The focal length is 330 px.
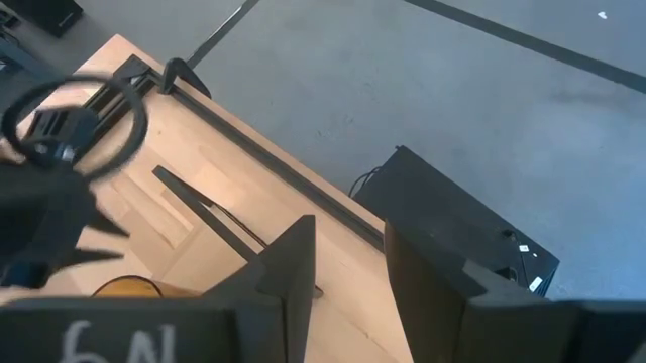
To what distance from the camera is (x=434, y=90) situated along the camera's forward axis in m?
1.505

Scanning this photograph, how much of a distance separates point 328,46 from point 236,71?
0.503 metres

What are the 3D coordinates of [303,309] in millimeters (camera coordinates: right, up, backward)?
(-5, -32, -81)

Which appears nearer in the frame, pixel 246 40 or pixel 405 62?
pixel 405 62

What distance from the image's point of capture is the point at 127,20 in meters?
2.048

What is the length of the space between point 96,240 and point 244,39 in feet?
5.094

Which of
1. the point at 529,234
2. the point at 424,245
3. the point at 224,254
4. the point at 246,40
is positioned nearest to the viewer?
the point at 424,245

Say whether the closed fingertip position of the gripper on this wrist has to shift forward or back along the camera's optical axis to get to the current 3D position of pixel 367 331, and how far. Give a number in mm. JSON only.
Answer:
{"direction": "forward", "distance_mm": 319}

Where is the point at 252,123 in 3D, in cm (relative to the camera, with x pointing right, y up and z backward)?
(-34.3, 28.4, -160.2)

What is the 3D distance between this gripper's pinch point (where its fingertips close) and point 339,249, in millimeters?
367

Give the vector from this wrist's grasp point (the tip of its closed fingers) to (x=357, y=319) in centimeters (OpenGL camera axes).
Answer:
(3.6, -16.4, -32.6)

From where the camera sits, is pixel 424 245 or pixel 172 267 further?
pixel 172 267

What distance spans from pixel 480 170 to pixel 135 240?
4.108 ft

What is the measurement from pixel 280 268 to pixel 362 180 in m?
1.344

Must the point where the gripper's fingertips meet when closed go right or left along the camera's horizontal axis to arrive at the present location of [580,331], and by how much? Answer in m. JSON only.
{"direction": "right", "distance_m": 0.017}

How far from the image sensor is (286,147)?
1524mm

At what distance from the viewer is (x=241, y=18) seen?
1884 mm

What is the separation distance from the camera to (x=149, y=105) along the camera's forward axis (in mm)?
631

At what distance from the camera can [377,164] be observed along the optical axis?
142.0 centimetres

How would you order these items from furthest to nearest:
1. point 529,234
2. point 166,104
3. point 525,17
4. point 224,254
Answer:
point 525,17, point 529,234, point 166,104, point 224,254

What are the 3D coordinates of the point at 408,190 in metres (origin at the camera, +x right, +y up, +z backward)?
(0.217, -0.021, -0.837)

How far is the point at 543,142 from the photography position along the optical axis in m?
1.329

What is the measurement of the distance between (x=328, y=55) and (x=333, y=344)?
1512mm

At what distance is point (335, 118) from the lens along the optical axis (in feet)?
5.043

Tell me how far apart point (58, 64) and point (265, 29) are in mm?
1349

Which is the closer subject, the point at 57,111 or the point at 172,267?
the point at 57,111

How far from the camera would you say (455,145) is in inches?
54.78
